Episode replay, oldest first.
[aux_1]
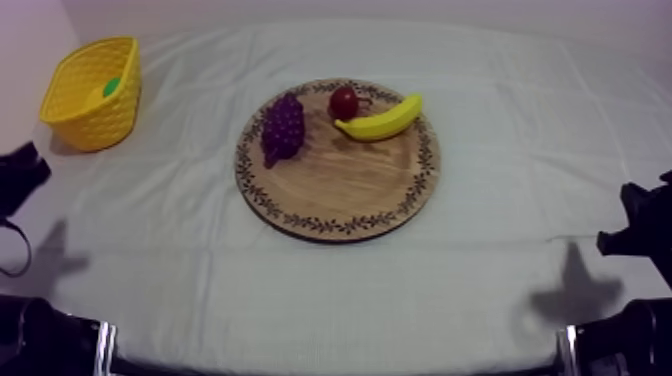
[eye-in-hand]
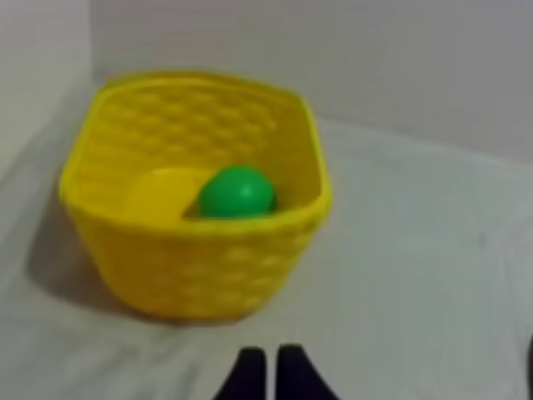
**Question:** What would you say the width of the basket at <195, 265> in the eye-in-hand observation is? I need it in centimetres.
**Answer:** 18.1 cm

